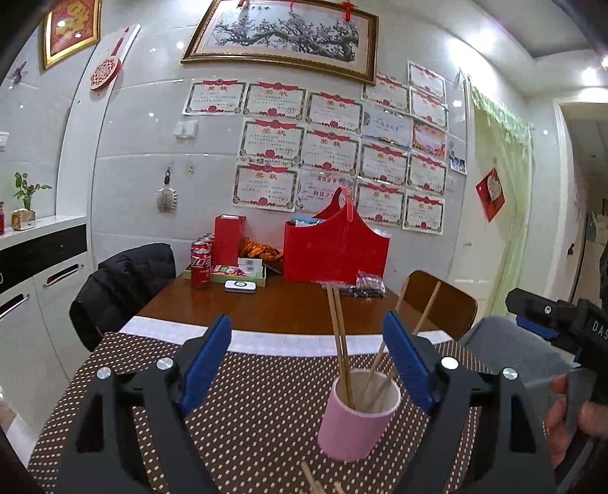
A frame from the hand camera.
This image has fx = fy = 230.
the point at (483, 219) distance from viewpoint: 130.6cm
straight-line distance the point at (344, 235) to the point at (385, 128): 60.7cm
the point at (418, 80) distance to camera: 92.1cm
